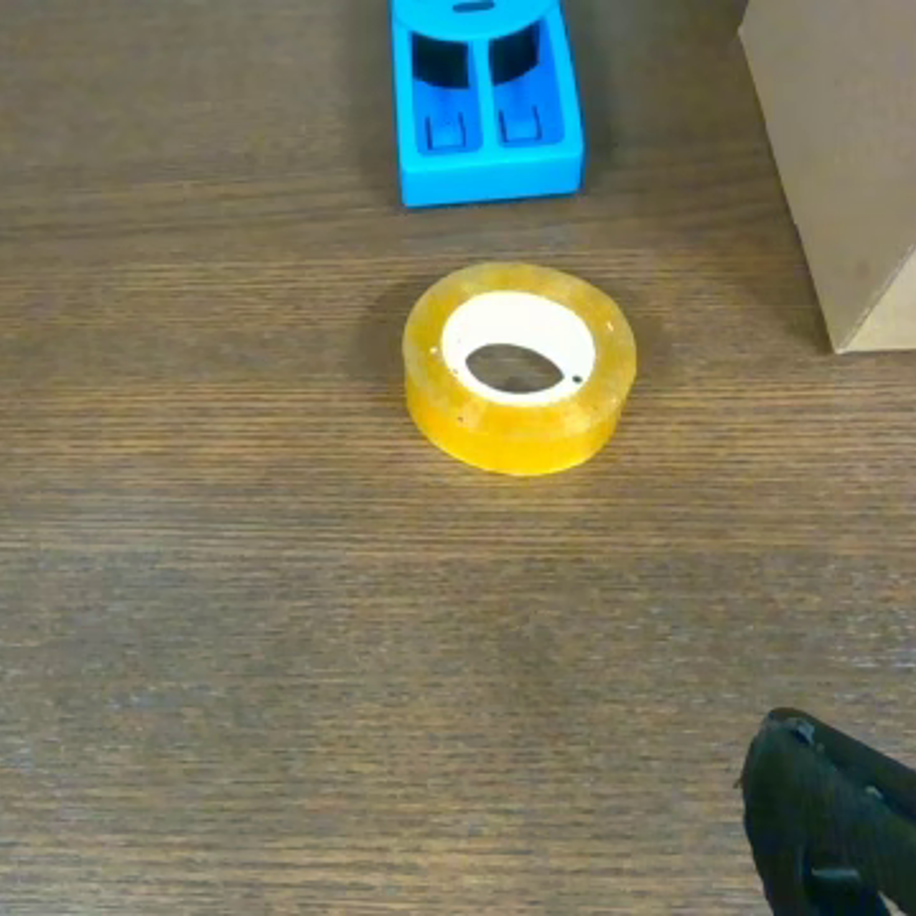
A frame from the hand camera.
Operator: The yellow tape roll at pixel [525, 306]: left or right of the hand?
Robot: Right
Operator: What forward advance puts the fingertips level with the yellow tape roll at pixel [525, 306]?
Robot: About 13.7 cm
